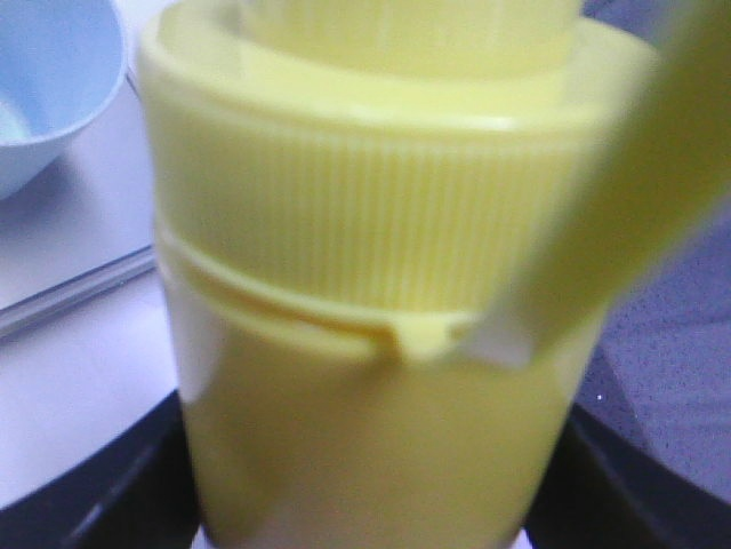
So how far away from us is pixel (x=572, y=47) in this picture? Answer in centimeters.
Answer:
Approximately 7.9 cm.
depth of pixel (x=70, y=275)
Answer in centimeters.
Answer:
Close to 21.9 cm.
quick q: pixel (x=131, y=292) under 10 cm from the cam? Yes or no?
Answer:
No
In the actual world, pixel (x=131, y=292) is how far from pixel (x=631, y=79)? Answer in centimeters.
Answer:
~25.4 cm
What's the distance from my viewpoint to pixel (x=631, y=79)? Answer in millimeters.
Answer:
That's 54 mm.
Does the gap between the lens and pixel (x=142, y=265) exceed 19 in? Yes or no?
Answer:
No
